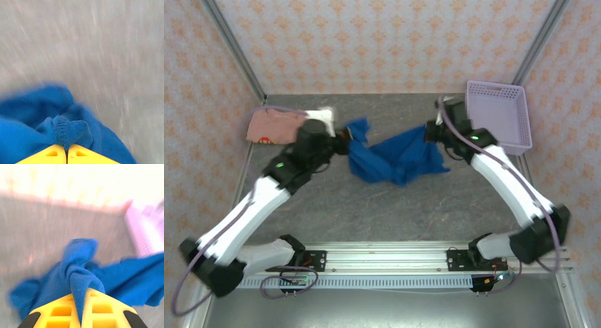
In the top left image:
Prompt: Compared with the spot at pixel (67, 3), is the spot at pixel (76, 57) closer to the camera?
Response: Yes.

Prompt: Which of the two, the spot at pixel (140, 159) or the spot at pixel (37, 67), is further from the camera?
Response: The spot at pixel (37, 67).

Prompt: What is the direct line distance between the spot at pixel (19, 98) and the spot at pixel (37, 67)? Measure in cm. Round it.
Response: ~8 cm.

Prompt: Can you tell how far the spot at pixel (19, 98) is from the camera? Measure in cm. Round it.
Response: ~34 cm.

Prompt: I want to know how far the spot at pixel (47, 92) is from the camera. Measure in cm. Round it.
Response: ~34 cm.

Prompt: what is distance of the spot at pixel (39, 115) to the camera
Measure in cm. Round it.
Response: ~33 cm.

